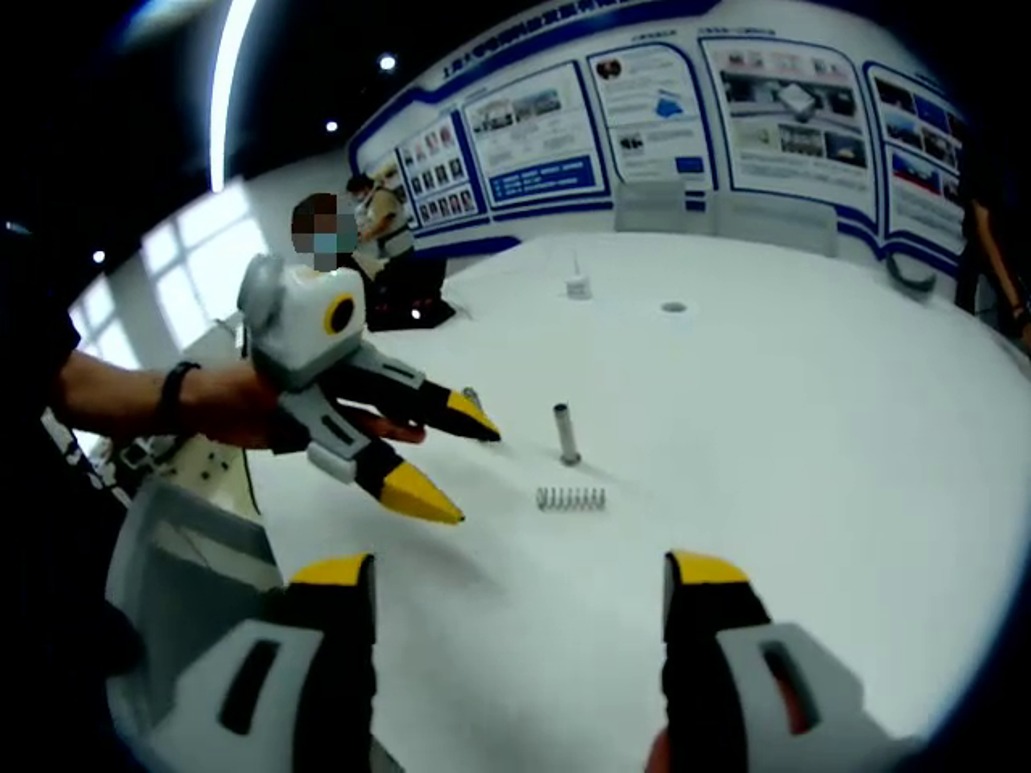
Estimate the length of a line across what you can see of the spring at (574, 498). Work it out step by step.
True size ≈ 5.1 cm
Edge pixels: (537, 498), (604, 498)
Size in the image = 604 - 537 = 67 px
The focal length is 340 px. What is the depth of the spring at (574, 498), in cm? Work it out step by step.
Depth = focal length * true size / size in the image = 340 * 5.1 / 67 = 25.9 cm
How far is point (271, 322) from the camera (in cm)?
15.0
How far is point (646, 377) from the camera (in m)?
0.347
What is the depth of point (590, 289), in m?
0.559
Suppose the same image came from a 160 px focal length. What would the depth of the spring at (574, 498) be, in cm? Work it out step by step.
Depth = focal length * true size / size in the image = 160 * 5.1 / 67 = 12.2 cm
